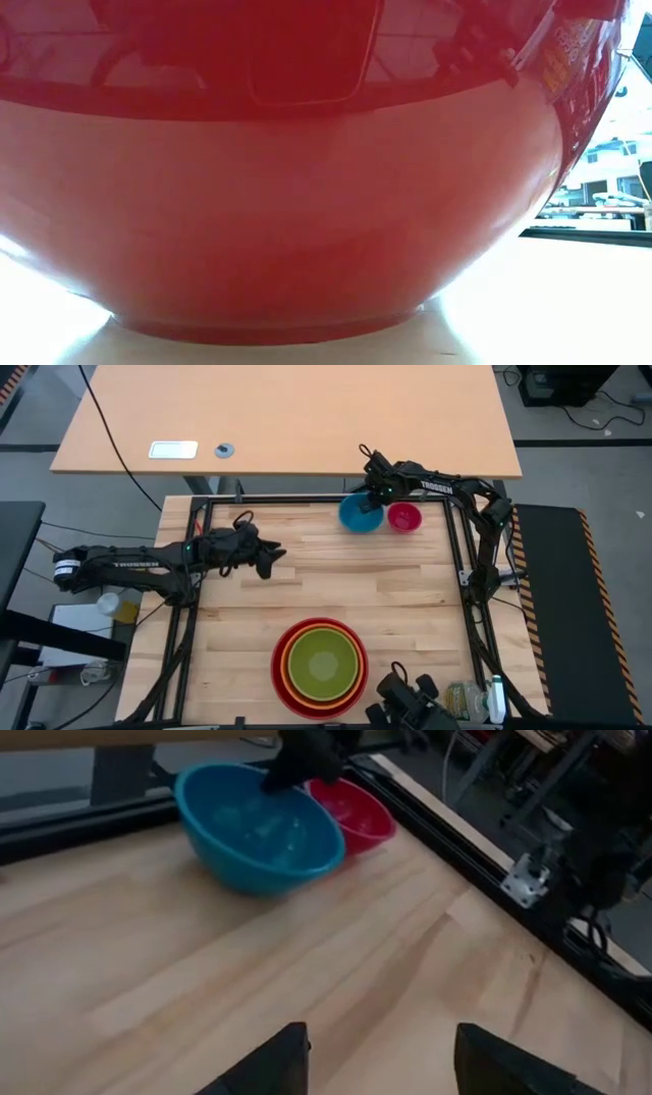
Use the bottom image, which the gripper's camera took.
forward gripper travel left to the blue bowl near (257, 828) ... 37.2 centimeters.
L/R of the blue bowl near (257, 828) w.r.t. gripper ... Left.
